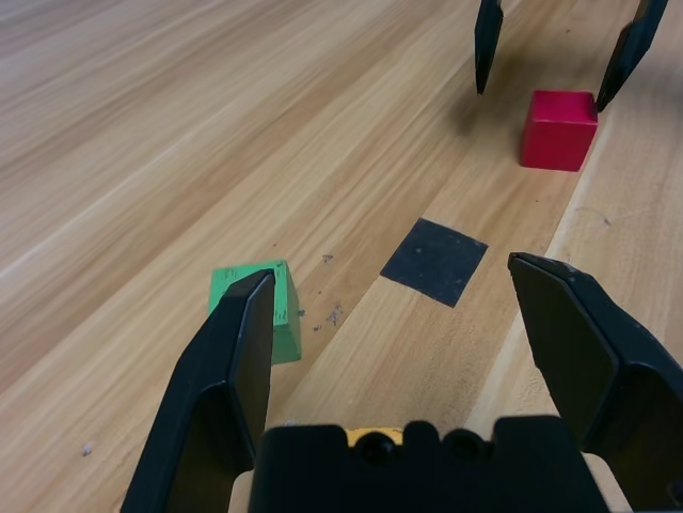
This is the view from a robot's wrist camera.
Work out how far the spot at (x=3, y=168) is from the spot at (x=231, y=162). I need it in mm. Digits only. 206
How far from the camera would you say the spot at (x=98, y=127) is (mm)? Digits only. 387
how far apart the spot at (x=598, y=56) and the spot at (x=98, y=127)
I need it in mm. Digits only. 468
I want to know how far the spot at (x=582, y=249) is from the camera. I need it in mm. Digits only. 254
Between the spot at (x=96, y=341) and the spot at (x=3, y=168), which is further from where the shot was taken? spot at (x=3, y=168)
